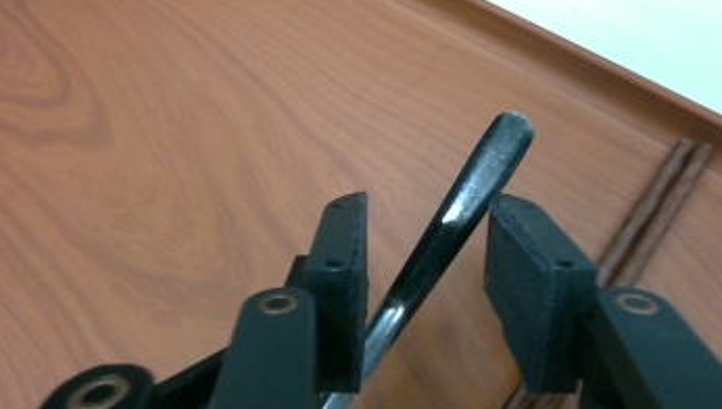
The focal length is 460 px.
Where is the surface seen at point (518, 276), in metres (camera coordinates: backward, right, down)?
(-0.080, 0.029, 0.013)

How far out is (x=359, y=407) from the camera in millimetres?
131

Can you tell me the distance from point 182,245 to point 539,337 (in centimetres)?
13.2

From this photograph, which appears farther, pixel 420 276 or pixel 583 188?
pixel 583 188

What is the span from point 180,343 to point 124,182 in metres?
0.071

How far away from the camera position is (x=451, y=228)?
0.319ft

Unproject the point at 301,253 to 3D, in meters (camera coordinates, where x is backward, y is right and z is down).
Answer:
(-0.152, -0.019, 0.016)

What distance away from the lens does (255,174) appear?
0.168m

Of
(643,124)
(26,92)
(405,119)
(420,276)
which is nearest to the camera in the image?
(420,276)

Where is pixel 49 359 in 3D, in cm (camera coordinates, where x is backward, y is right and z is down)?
(-16.5, -10.9, 5.5)

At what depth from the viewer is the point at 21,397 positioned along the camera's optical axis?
163 millimetres

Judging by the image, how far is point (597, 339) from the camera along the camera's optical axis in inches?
2.50

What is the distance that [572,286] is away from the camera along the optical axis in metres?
0.069

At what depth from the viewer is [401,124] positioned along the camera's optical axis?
0.519 ft

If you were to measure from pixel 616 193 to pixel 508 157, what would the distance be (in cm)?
5.8

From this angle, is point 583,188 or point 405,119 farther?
point 405,119

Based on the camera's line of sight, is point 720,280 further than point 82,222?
No

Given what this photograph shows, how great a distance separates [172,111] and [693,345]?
0.616 ft

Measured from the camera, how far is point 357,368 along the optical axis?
80 mm

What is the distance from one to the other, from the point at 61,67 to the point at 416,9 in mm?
166

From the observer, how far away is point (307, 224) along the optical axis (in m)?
0.155

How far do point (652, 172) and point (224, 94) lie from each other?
0.511ft

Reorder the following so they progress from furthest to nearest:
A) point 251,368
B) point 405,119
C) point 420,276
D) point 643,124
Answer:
point 405,119
point 643,124
point 420,276
point 251,368
